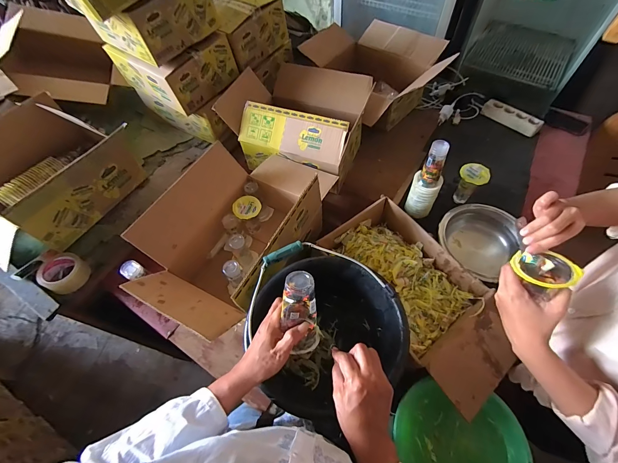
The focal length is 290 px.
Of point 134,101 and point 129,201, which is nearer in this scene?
point 129,201

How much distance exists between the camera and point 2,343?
1363 millimetres

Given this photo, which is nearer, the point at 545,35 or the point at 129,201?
the point at 129,201

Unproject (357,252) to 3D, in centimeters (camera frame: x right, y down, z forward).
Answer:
(12.0, 5.2, 71.1)

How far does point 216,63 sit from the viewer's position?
0.877 meters

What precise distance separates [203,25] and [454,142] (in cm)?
88.4

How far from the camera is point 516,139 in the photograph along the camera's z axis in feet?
3.220

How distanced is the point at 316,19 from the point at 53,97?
152.8cm

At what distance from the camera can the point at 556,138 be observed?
98.5 centimetres

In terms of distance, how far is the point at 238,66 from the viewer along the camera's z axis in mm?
942

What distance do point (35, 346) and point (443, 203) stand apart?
189.1 cm

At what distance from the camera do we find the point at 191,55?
0.812m

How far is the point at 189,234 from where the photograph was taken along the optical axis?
712mm

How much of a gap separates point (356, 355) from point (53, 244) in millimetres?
855

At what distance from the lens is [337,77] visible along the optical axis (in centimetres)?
96.3

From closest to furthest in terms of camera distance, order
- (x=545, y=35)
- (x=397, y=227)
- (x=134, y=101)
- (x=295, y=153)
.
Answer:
(x=397, y=227), (x=295, y=153), (x=134, y=101), (x=545, y=35)

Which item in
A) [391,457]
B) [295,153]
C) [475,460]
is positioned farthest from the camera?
[295,153]

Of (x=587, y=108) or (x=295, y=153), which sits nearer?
(x=295, y=153)

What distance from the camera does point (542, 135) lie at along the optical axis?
3.279 ft

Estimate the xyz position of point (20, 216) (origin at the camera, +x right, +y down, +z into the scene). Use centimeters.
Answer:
(-65.1, -3.4, 65.3)

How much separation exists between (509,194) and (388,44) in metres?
0.704

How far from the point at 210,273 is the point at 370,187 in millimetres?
570

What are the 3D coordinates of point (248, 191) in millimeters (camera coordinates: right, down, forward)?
(-171, -113, 813)
